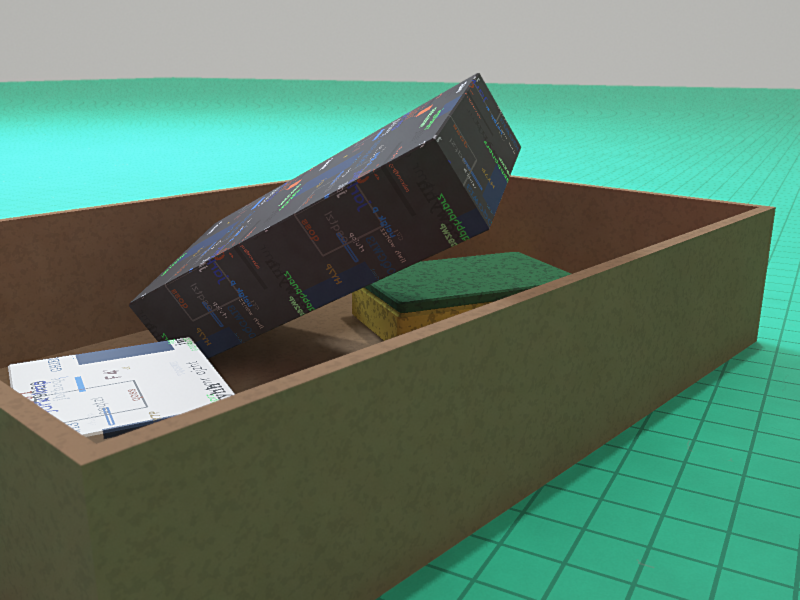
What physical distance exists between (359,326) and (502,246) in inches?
5.36

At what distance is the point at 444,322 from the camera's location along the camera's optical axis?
0.769ft

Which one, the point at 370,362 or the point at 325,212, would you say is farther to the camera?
the point at 325,212

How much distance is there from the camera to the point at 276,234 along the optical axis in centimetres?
33.2

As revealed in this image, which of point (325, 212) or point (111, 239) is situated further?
point (111, 239)

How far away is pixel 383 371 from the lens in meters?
0.212

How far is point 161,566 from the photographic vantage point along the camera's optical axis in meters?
0.171

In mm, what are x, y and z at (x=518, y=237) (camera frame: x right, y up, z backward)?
(79, 42, -527)

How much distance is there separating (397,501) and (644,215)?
29.5 centimetres

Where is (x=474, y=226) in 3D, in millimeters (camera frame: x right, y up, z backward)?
(29, 28, -306)

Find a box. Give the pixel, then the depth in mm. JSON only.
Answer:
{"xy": [340, 224], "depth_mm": 322}

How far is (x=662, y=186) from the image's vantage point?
96.8 cm

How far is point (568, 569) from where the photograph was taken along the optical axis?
0.797 ft

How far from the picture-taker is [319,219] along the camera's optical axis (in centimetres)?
32.3

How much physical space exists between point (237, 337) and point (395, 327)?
0.083 metres

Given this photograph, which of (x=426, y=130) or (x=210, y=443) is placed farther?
(x=426, y=130)

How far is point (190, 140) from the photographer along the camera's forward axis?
4.873 feet

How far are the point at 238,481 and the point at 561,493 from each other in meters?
0.143
